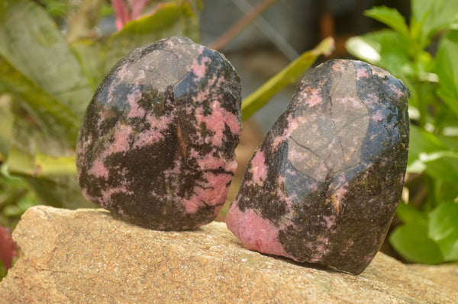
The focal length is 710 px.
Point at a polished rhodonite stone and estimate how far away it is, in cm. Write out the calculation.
Position in the image: (327, 170)
Edges: (285, 255), (378, 68)
Size in pixels = √((378 − 285)² + (255 − 68)²) = 209 px
Physical size ≈ 9.1 cm
Depth = focal length × physical size / size in pixels = 710 × 9.1 / 209 = 30.9 cm
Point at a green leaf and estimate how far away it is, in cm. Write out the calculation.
Position in the image: (284, 78)
Edges: (242, 112), (333, 40)
Size in pixels = √((333 − 242)² + (112 − 40)²) = 116 px
Physical size ≈ 6.8 cm
Depth = focal length × physical size / size in pixels = 710 × 6.8 / 116 = 41.6 cm
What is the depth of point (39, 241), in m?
0.327
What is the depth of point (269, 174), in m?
0.309
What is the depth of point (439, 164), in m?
0.454
